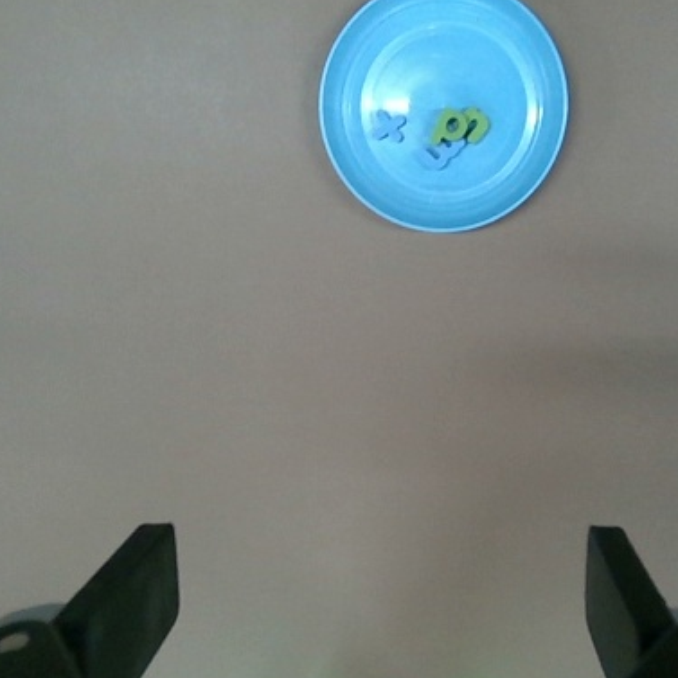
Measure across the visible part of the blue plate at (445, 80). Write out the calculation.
Real span ≈ 19.9 cm
Edges: (321, 104), (567, 104)
Span in pixels = 567 − 321 = 246 px
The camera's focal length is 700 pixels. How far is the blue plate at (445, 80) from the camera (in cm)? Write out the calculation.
Distance = focal length × real span / span in pixels = 700 × 19.9 / 246 = 56.6 cm
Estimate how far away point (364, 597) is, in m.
0.676
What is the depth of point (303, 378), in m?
0.633
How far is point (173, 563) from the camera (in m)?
0.155
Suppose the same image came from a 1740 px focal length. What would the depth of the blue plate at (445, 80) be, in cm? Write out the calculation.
Distance = focal length × real span / span in pixels = 1740 × 19.9 / 246 = 140.8 cm
